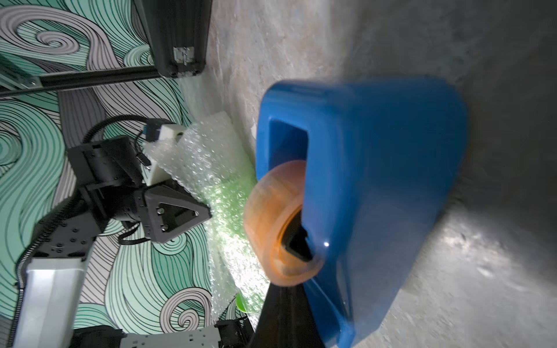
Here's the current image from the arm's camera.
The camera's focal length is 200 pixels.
- I need to know: is point <390, 34> nearer the camera than point <129, 209> is? (yes/no)
- Yes
- From the viewpoint of this shot, is point <72, 243> under 0.65 metres away? (yes/no)
- Yes
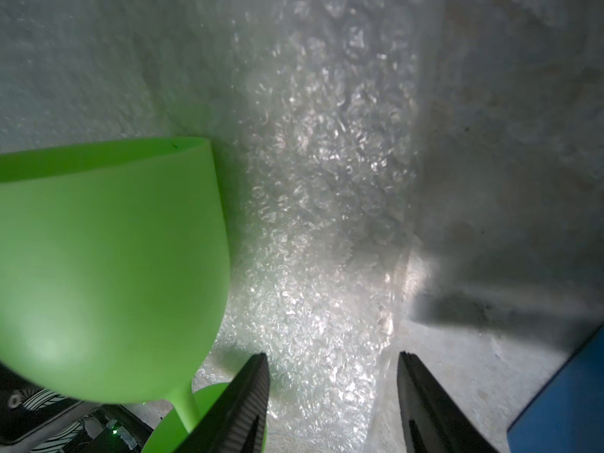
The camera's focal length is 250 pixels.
- I need to know: is point <521, 261> nearer the camera than point <396, 347> is? (yes/no)
- Yes
- From the viewpoint of this shot, is point <90, 59> under 0.06 metres away? (yes/no)
- No
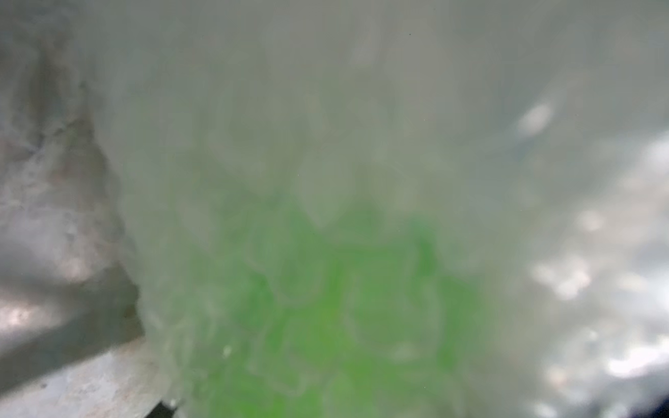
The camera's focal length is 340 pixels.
- I need to know: is point <109, 298> nearer the camera than point <69, 56> is? (yes/no)
- No
- From the viewpoint of this shot, is point <23, 232> under 0.03 metres away? (yes/no)
- No
